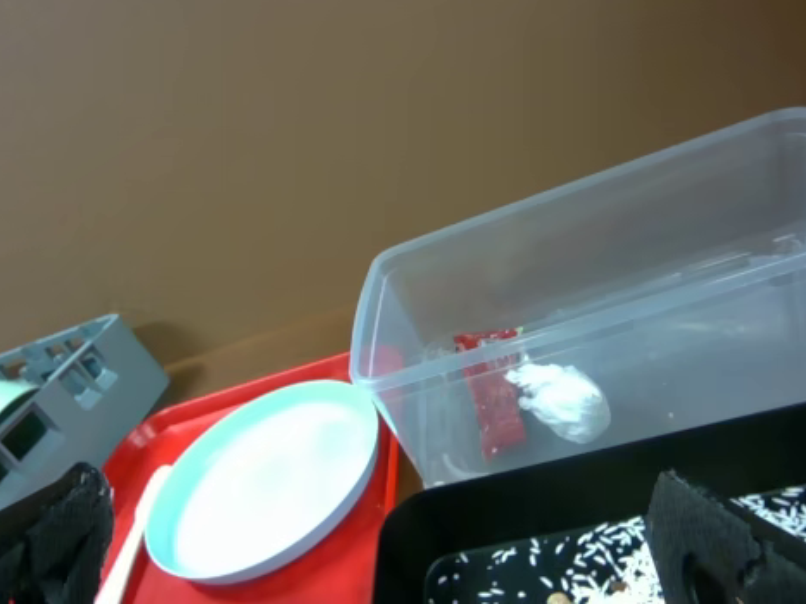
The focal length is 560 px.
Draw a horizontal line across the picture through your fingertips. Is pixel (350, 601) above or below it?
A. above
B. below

B. below

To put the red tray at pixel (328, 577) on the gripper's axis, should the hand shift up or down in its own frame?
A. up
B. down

B. down

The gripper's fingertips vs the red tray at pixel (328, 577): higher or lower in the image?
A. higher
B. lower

A. higher

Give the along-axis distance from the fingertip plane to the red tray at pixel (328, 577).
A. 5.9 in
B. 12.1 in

A. 5.9 in

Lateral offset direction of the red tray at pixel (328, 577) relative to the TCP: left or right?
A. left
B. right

A. left

